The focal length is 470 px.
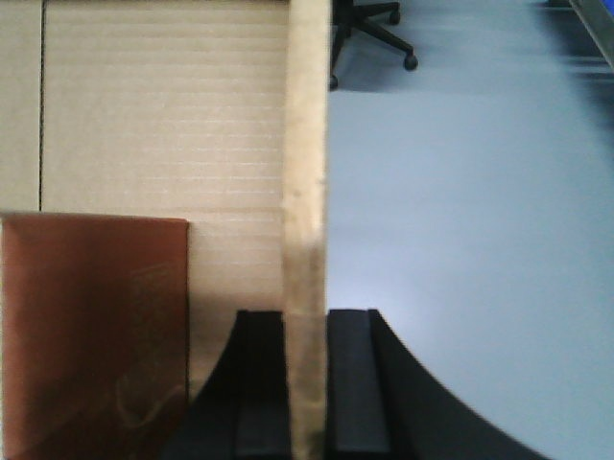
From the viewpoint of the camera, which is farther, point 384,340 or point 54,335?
point 54,335

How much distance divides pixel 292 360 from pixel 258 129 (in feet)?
0.670

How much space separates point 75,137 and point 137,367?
0.461ft

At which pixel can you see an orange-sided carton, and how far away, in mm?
(92, 325), 167 mm

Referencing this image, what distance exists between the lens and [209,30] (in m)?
0.272

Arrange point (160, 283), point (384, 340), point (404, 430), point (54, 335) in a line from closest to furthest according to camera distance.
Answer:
point (404, 430), point (384, 340), point (54, 335), point (160, 283)

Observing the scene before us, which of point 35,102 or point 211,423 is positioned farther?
point 35,102

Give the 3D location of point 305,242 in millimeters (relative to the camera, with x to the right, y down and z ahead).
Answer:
(0, 5, 77)

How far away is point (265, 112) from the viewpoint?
270 millimetres

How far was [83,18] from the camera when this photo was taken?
0.908 ft

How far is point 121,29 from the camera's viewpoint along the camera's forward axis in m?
0.275

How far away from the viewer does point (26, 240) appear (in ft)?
0.441

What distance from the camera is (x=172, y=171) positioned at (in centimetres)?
26.9

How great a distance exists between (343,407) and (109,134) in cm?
23.5

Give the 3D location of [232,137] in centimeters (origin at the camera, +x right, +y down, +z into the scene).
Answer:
(-4.2, -4.3, 27.0)

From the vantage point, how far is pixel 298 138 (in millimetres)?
81

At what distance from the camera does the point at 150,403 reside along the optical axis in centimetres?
21.7

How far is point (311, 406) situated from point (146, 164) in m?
0.219
